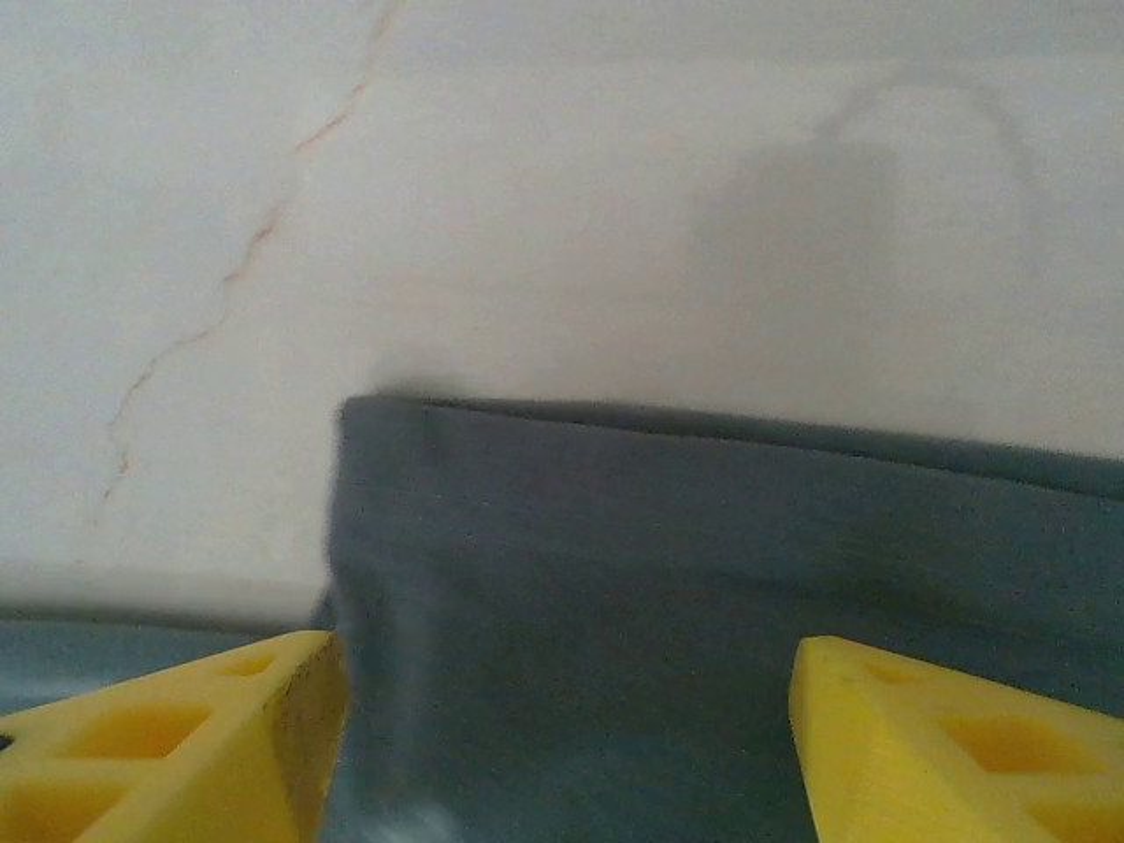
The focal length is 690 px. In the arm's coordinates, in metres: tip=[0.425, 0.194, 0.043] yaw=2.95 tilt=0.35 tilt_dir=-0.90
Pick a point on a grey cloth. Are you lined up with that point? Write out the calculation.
Grey cloth: pixel (580, 592)
Going straight down, the gripper lands at: (601, 597)
Error right in the picture ≈ -0.004 m
Error up in the picture ≈ 0.000 m
Picture right, in the arm's axes = (cos(yaw), sin(yaw)) = (cos(2.95), sin(2.95)) = (-0.982, 0.190)
Picture up, in the arm's axes = (-sin(yaw), cos(yaw)) = (-0.190, -0.982)
Move = error right × picture right + error up × picture up = -0.004 × (-0.982, 0.190) + 0.000 × (-0.190, -0.982) = (0.004, -0.001) m
New position = tip + move = (0.425, 0.194) + (0.004, -0.001) = (0.429, 0.193) m
Length of the move = √(0.004² + (-0.001)²) = 0.004 m
Lined up (within 0.02 m)? 0.004 < 0.02, so yes
